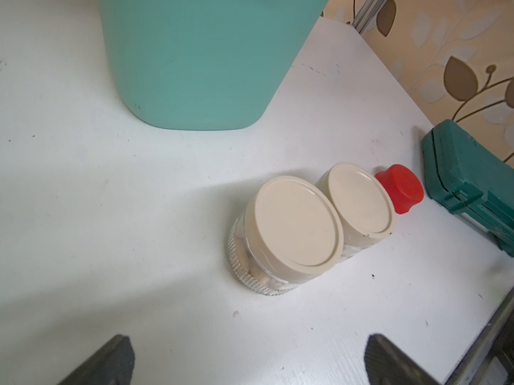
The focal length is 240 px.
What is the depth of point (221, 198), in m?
0.251
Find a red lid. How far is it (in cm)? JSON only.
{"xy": [398, 179], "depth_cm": 35.0}
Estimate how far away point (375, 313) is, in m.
0.261
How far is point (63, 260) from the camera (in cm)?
17.4
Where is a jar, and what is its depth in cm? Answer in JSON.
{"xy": [284, 244], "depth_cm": 17.0}
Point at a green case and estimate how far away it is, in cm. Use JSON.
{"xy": [476, 187], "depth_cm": 38.1}
